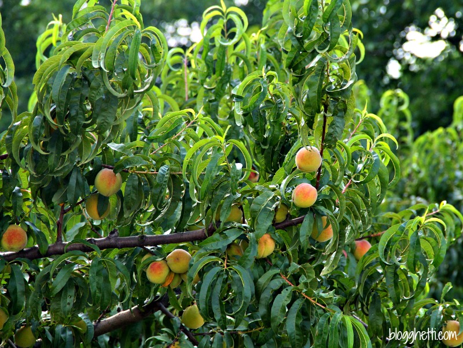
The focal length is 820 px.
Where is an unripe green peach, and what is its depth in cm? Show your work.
Location: (107, 182)
Edge pixels: (98, 173), (118, 190)
Size in the image = √((118 - 98)² + (190 - 173)²) = 26 px
Real size ≈ 5.5 cm
Distance from the camera = focal length · real size / size in the image = 820 · 5.5 / 26 = 173.5 cm
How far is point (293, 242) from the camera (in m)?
1.68
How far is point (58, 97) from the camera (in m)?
1.57
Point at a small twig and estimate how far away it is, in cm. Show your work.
Location: (60, 225)
Edge pixels: (58, 242), (63, 203)
Size in the image = √((63 - 58)² + (242 - 203)²) = 39 px
Real size ≈ 8.5 cm
Distance from the camera = focal length · real size / size in the image = 820 · 8.5 / 39 = 178.7 cm
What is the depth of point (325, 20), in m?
1.54
